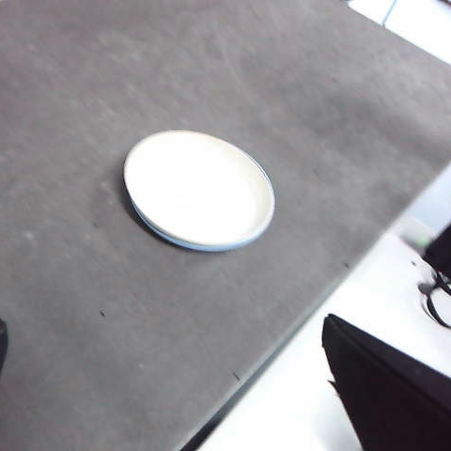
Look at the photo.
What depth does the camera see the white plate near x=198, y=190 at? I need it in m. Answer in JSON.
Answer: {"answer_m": 0.588}
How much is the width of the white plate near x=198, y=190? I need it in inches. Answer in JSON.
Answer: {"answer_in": 8.1}
